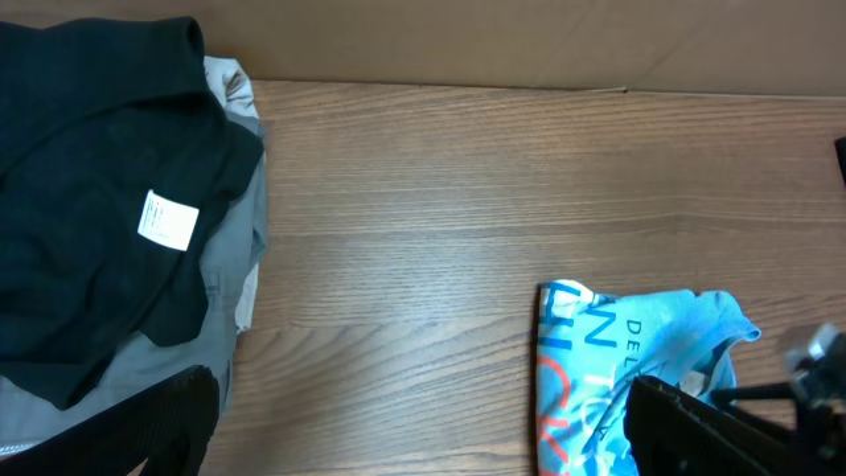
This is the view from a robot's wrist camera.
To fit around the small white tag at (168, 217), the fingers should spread 0.030 metres.
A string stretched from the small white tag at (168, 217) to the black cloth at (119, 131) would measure 0.062 metres.
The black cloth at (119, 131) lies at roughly 0.254 metres from the camera.
